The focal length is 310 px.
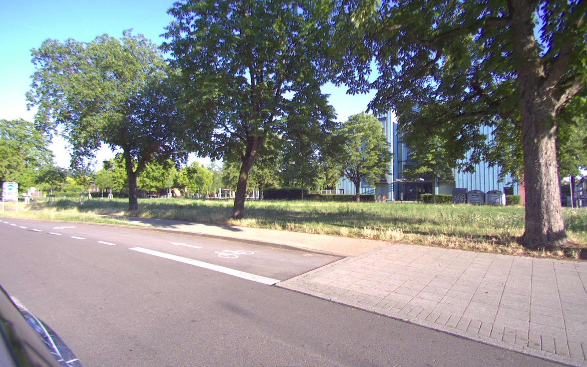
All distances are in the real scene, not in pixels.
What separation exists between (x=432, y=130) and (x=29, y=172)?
47.5 meters

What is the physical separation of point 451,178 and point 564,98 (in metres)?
25.6

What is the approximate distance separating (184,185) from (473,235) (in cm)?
7417

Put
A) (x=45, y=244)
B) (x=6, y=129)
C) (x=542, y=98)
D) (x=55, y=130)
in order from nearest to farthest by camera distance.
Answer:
1. (x=542, y=98)
2. (x=45, y=244)
3. (x=55, y=130)
4. (x=6, y=129)

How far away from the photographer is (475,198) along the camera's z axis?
29324 mm

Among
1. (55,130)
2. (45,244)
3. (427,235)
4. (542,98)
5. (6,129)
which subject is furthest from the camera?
(6,129)

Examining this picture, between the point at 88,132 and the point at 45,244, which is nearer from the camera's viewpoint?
the point at 45,244

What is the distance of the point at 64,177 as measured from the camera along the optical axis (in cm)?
3355

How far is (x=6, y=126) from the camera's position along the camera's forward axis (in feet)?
145

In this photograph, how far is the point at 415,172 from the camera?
29.8 metres

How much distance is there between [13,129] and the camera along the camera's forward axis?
44.4 m

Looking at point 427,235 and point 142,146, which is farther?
point 142,146

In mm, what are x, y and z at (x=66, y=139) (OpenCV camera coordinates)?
(-12127, -2277, 16616)

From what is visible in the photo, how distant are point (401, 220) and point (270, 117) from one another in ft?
21.8

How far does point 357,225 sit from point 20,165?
172 feet

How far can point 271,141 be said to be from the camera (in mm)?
15171

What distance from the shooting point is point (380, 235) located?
850 centimetres

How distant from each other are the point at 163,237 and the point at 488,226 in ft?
34.8

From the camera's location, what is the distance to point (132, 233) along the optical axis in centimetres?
1092

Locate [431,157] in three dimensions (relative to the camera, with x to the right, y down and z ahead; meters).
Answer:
(13.85, -2.36, 29.55)

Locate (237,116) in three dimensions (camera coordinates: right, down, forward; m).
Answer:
(-1.72, -2.16, 10.23)

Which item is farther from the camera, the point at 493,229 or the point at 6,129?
the point at 6,129

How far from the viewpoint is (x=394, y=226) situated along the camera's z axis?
34.4 ft
